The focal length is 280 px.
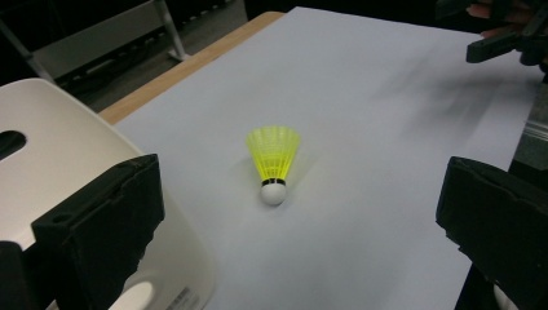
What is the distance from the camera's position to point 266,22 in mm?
679

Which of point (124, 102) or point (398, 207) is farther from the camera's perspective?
point (124, 102)

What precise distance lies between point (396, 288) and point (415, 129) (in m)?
0.205

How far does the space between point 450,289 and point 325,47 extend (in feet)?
1.440

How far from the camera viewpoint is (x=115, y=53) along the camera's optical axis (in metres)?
1.768

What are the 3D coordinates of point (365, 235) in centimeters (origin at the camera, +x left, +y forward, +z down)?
(-9.0, 27.3, 7.9)

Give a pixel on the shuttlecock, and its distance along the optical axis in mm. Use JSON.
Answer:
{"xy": [274, 160], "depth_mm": 307}

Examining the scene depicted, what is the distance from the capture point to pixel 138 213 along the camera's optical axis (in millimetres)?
77

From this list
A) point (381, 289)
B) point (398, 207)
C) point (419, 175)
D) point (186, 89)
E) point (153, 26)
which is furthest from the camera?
point (153, 26)

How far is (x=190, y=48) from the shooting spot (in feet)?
6.632

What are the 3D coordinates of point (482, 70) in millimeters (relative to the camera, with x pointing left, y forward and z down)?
(-318, 420, -128)

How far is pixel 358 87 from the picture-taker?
0.433 metres

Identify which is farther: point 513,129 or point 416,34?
point 416,34

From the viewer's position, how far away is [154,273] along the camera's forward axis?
0.170m

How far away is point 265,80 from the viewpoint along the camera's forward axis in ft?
1.570

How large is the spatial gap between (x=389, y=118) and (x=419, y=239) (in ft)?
0.574

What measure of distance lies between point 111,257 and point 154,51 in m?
2.333

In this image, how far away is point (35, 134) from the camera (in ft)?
0.951

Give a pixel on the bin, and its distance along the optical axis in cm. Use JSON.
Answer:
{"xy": [58, 141], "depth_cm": 29.7}
